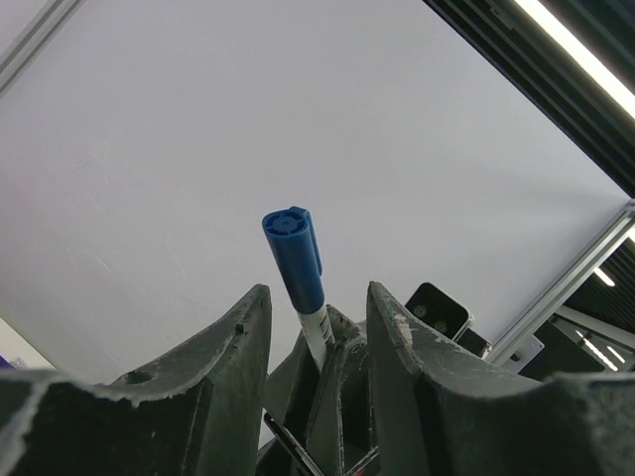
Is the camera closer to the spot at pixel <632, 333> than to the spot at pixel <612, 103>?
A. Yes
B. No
B
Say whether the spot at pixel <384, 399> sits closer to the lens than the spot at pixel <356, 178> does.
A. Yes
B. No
A
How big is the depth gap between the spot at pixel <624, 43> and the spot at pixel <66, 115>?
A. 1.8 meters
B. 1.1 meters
B
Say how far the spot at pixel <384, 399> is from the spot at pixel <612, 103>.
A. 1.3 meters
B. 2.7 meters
B
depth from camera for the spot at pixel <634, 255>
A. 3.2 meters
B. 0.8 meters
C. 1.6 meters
A
